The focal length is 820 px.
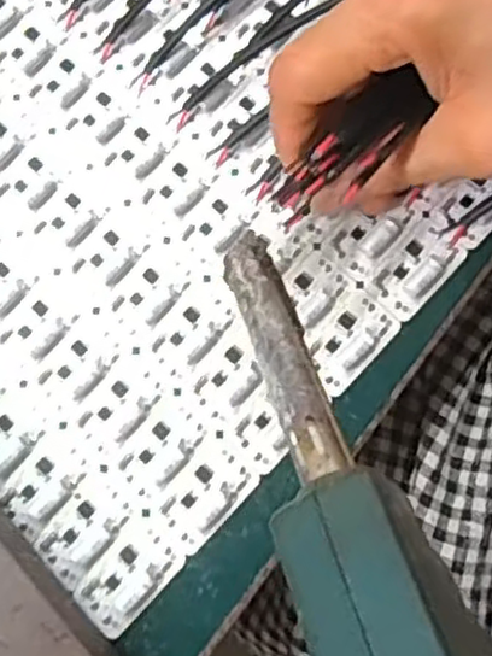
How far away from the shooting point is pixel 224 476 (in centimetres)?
28.2

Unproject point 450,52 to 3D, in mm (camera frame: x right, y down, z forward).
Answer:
(55, -74, 219)

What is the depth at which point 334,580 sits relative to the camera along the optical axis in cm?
17.9

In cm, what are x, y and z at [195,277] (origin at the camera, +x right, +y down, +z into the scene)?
(-1.8, -1.8, 29.0)

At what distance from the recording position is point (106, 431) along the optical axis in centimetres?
28.3

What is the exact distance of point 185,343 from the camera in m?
0.29

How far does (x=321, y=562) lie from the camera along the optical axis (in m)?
0.18

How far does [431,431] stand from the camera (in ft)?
1.14

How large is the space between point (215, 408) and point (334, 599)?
0.378 feet

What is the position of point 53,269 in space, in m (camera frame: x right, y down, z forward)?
(-0.068, -0.021, 0.288)

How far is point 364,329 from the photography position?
0.29 m

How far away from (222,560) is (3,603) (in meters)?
0.07

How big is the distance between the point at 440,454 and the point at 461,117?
15.6 centimetres

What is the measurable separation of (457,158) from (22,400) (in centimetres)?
16.2

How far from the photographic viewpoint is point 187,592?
0.915 feet

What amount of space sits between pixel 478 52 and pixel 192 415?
5.75 inches

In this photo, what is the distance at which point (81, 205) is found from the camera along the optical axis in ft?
0.95

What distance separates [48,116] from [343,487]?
180 mm
